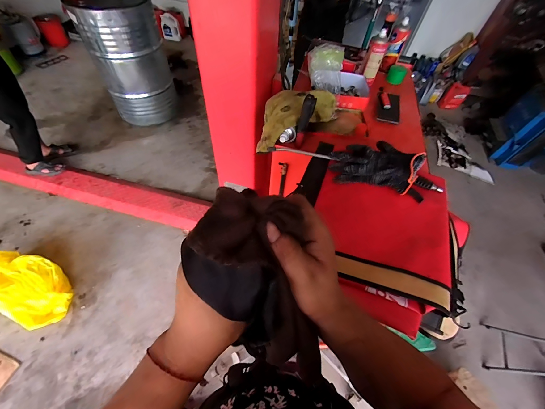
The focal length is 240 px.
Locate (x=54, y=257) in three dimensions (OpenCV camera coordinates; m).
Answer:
(-1.379, 0.335, 1.507)

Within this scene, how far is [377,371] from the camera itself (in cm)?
28.1

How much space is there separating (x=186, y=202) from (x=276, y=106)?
1.226 metres

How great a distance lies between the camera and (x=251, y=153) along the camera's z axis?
0.914 meters

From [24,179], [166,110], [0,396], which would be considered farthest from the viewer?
[166,110]

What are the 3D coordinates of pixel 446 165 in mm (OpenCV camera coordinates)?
(1709, -384, 2346)

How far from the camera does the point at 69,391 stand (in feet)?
3.771

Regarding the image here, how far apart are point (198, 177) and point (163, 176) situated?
0.956 ft

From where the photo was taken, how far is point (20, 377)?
44.83 inches

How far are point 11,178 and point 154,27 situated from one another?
1.573 meters

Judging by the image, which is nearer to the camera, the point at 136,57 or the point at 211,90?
the point at 211,90

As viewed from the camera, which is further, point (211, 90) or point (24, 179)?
point (24, 179)

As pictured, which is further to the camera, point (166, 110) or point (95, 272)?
point (166, 110)

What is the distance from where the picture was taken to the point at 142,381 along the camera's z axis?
20.0 centimetres

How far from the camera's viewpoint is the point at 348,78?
907 mm

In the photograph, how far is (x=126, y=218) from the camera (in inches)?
65.09

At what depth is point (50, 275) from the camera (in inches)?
50.61

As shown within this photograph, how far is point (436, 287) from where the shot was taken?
1.308 feet

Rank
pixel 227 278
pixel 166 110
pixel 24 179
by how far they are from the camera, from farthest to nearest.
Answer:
pixel 166 110 > pixel 24 179 > pixel 227 278

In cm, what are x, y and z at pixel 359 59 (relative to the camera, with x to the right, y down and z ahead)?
(34.0, -56.6, 93.1)

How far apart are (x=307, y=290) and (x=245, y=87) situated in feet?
2.217

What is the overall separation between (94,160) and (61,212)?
18.99 inches

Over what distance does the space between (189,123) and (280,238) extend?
2490 millimetres
